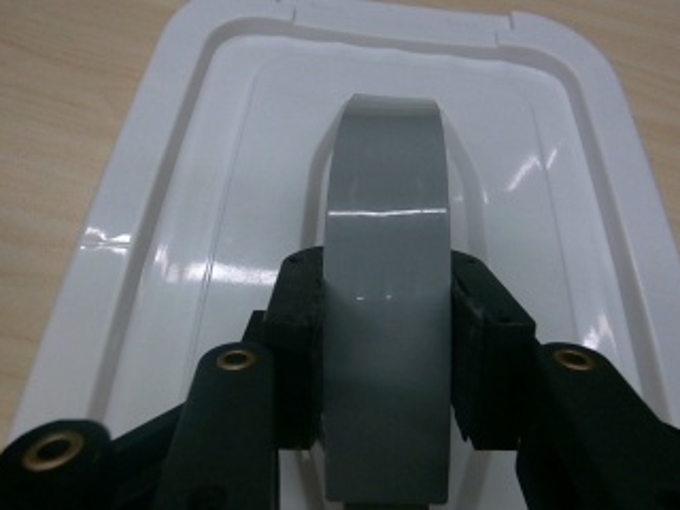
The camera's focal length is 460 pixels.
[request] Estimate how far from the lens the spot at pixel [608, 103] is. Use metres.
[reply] 0.176 meters
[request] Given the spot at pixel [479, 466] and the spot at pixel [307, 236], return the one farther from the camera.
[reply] the spot at pixel [307, 236]
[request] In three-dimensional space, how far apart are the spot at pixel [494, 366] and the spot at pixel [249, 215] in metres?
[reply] 0.094 meters
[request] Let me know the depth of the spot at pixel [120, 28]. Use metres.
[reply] 0.178 meters
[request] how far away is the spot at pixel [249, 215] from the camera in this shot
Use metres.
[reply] 0.145 meters
